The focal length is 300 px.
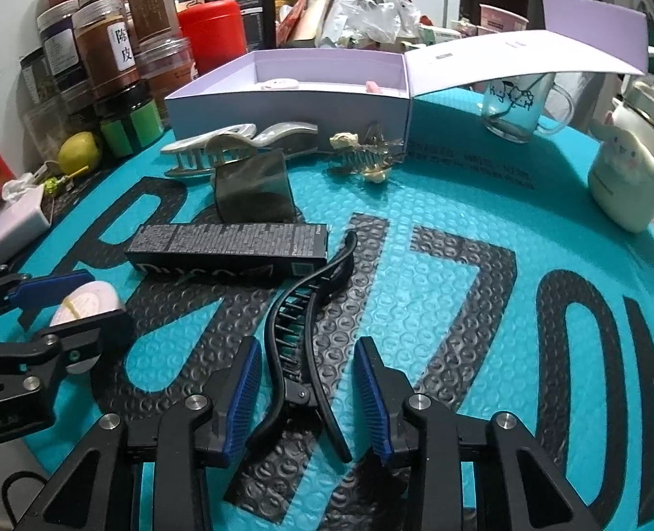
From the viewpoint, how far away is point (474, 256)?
16.5 cm

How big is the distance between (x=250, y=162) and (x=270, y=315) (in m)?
0.096

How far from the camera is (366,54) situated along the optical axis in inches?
13.26

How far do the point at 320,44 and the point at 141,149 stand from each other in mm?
350

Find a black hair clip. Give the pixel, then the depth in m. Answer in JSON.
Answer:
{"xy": [302, 337], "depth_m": 0.130}

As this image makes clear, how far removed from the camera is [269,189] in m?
0.159

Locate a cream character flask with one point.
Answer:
[634,163]

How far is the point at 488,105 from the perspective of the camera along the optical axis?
0.935ft

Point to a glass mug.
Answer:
(515, 105)

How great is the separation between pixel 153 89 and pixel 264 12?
0.262m

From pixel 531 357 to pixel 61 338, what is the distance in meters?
0.222

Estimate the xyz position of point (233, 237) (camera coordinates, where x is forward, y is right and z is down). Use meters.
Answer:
(0.151, -0.049, -0.015)

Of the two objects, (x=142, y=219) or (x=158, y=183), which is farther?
(x=158, y=183)

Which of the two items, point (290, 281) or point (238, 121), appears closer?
point (290, 281)

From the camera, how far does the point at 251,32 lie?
37.7 cm

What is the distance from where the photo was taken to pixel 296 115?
217mm

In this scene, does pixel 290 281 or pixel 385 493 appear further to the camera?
pixel 290 281

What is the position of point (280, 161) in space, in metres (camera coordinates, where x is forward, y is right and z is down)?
(0.166, -0.026, -0.061)

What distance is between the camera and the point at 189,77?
0.286 metres

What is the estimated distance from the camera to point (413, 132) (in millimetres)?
274
